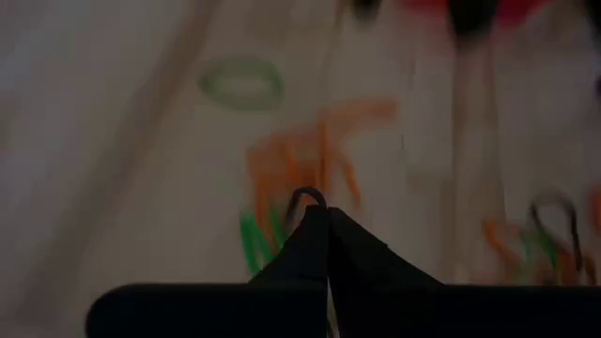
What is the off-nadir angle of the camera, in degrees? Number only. 27
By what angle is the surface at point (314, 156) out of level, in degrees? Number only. 2
